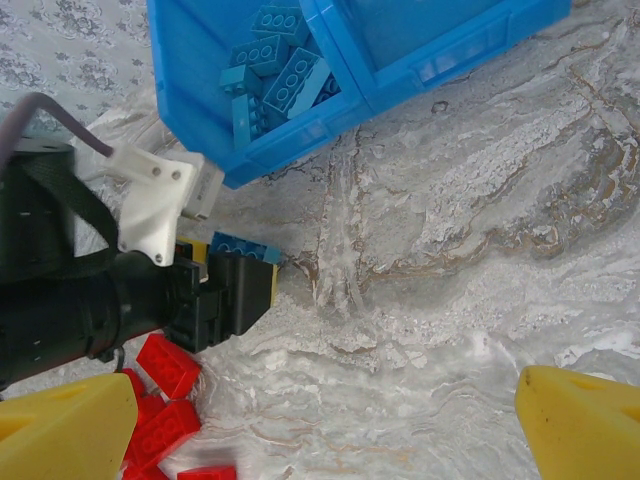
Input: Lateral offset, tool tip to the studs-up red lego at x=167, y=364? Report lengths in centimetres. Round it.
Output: left by 15
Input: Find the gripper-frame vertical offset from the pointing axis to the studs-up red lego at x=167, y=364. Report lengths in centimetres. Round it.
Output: down by 19
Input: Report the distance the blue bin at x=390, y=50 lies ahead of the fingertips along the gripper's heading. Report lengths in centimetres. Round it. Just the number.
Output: 33
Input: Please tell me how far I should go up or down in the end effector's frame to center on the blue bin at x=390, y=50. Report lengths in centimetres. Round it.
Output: up by 8
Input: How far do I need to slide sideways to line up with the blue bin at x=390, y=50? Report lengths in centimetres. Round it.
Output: right by 6
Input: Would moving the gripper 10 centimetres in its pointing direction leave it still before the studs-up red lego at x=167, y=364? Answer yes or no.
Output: yes
